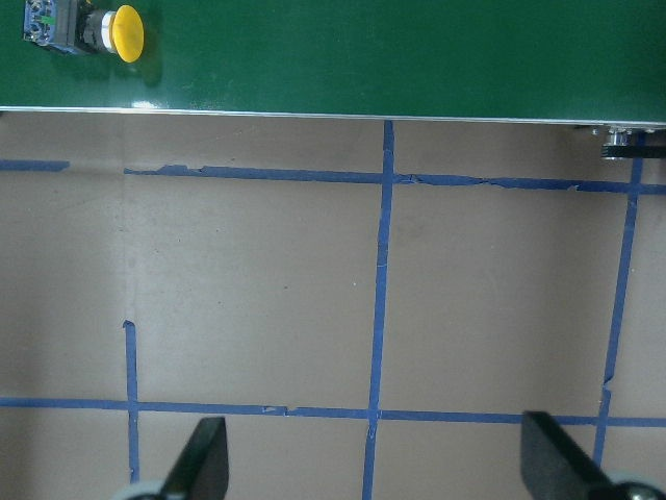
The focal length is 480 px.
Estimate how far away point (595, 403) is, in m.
0.496
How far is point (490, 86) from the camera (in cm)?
37.8
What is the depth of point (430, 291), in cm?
47.7
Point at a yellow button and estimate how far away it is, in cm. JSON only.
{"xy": [128, 26], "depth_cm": 35.9}
